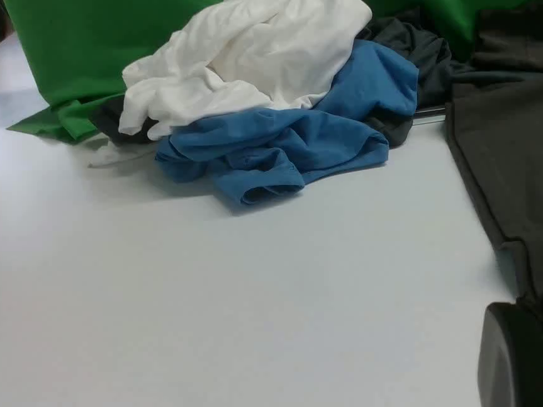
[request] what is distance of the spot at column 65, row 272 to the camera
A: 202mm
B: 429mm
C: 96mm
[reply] B
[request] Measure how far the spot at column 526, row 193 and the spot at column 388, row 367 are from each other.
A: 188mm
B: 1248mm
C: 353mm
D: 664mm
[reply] A
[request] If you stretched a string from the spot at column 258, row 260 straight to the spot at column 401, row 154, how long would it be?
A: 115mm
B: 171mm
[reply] B
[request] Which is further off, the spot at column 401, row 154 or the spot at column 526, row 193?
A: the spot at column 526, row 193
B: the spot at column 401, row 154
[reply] B
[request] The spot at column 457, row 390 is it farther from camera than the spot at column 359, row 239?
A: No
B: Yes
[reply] A
